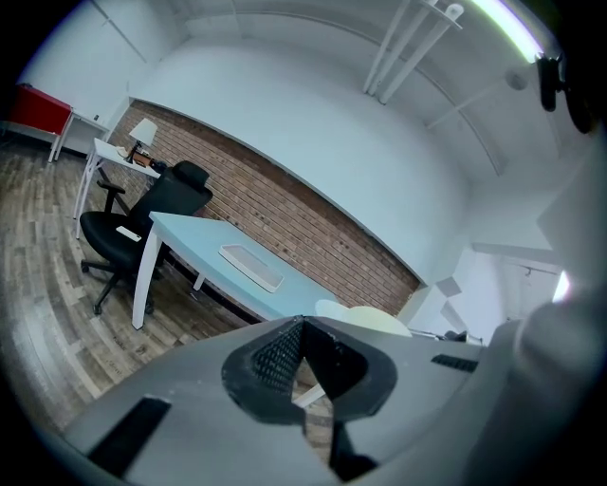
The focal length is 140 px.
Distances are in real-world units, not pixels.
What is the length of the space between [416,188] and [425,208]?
9.73 inches

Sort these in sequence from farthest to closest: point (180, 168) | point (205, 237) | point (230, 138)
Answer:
point (230, 138)
point (180, 168)
point (205, 237)

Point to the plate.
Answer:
(368, 319)

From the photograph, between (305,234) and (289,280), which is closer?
(289,280)

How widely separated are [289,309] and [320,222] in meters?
0.956

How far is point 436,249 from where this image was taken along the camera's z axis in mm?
1365

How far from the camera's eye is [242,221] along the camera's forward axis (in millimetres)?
1312

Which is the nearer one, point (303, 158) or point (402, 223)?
point (303, 158)

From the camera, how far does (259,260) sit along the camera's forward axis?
846mm

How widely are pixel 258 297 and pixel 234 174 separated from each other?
1.289m

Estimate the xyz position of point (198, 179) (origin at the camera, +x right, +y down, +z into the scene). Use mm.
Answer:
(-911, -556, 1010)

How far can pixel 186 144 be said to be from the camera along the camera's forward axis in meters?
1.185

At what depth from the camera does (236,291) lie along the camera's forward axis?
0.509 metres

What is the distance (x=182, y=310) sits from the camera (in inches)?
36.97

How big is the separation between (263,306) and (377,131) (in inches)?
73.57

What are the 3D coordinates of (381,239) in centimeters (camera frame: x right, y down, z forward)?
(75.1, -4.4, 129.3)

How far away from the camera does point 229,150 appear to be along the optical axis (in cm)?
124.5

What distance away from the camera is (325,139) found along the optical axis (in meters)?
1.178
